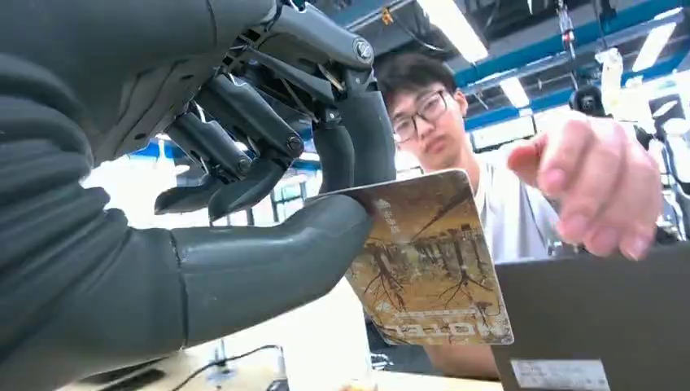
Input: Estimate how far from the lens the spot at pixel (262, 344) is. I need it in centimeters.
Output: Roughly 83.2 cm.
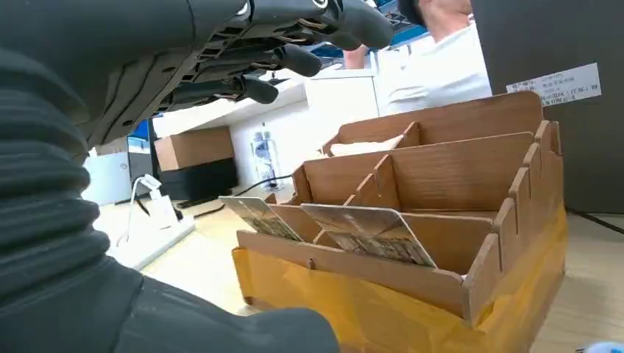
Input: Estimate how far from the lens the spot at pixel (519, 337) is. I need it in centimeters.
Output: Roughly 16.3 cm.
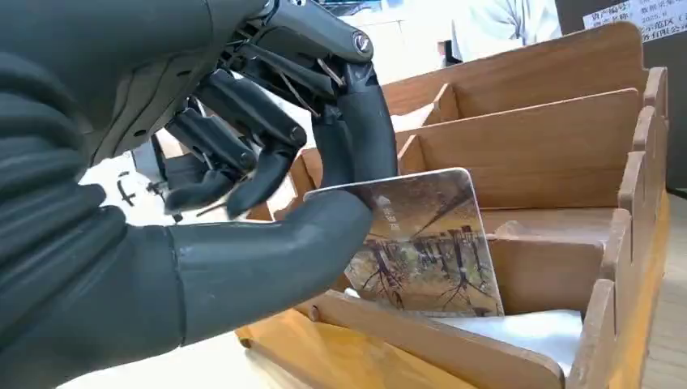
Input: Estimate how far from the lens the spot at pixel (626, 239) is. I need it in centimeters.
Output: Roughly 9.4 cm.
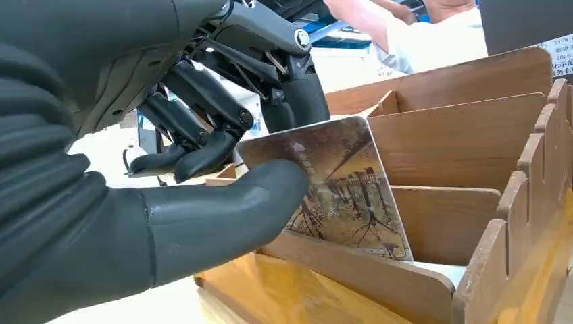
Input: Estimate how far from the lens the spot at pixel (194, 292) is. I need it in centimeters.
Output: Roughly 22.6 cm.
